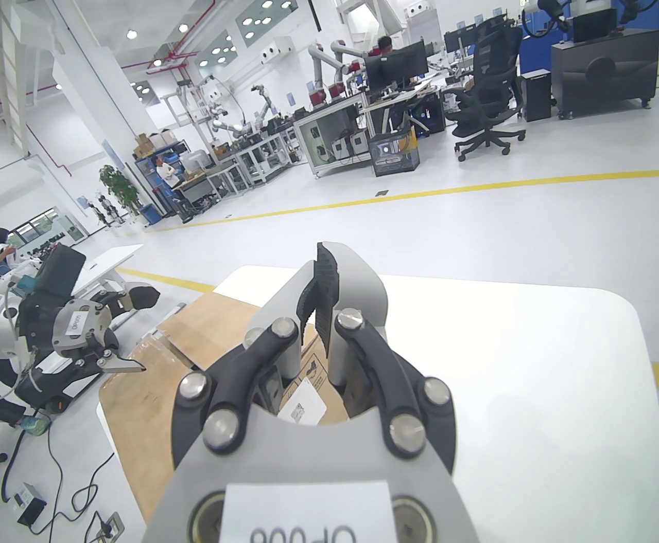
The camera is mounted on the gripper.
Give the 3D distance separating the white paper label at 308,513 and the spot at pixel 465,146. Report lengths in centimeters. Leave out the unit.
281.1

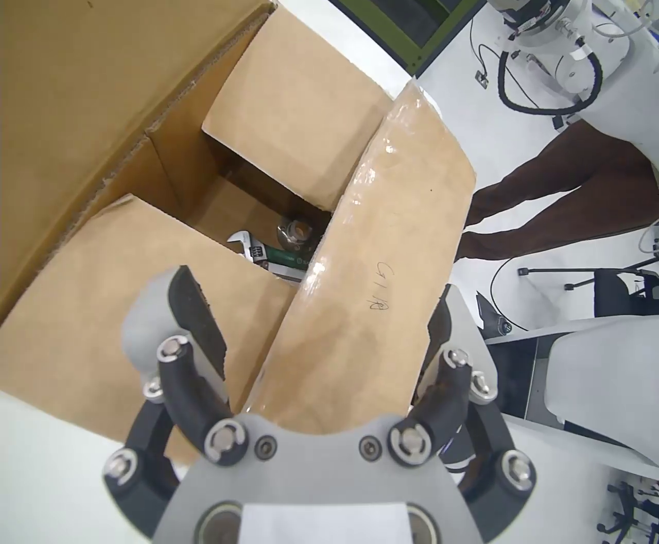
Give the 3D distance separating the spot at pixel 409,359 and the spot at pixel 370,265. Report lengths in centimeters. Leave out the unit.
7.8

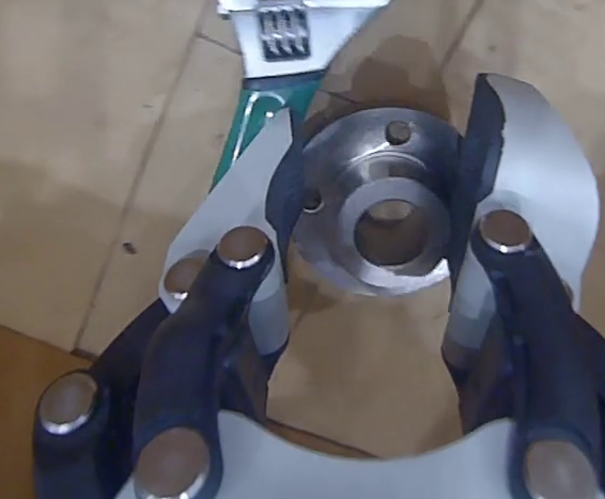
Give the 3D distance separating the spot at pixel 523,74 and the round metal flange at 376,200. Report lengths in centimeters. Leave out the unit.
5.2

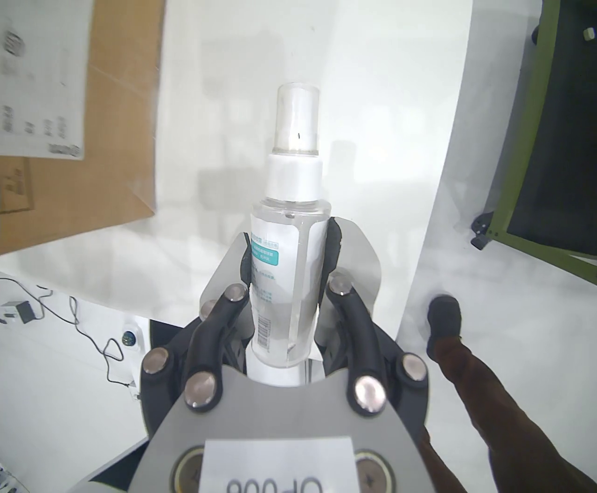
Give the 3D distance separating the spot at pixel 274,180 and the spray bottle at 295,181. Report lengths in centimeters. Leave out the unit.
1.0

